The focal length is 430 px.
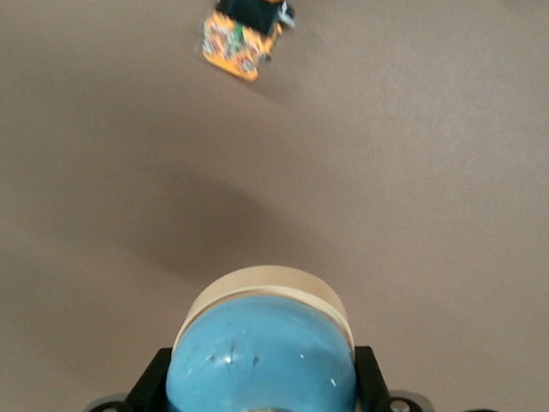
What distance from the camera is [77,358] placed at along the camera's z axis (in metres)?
0.304

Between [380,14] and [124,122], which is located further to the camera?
[124,122]

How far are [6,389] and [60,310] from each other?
0.268 ft

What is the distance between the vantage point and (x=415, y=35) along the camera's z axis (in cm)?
23.2

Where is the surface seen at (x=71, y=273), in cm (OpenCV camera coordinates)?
(-13.5, 4.5, 28.8)

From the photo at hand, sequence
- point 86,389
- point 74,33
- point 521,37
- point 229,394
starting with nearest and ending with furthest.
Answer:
point 229,394 → point 521,37 → point 74,33 → point 86,389

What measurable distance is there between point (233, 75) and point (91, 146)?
0.323 feet

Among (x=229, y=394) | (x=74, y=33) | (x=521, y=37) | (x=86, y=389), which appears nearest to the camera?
(x=229, y=394)

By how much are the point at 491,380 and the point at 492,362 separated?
0.013 meters

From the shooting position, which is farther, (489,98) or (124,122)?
(124,122)

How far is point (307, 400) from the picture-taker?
11.4 centimetres

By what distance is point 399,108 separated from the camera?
24.2 cm

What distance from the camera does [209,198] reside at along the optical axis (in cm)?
26.6

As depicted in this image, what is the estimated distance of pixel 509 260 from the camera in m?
0.256

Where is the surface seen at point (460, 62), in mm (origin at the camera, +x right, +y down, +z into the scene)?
(103, -80, 233)

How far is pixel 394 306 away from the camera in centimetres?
27.0

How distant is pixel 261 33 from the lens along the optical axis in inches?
8.40

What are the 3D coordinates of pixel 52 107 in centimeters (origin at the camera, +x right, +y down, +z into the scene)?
(-13.4, -5.9, 26.2)

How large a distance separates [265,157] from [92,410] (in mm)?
170

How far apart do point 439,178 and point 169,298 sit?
0.615 ft

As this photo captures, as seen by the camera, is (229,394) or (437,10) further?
(437,10)

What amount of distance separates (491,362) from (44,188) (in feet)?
1.017

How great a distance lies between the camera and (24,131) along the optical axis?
0.879 ft
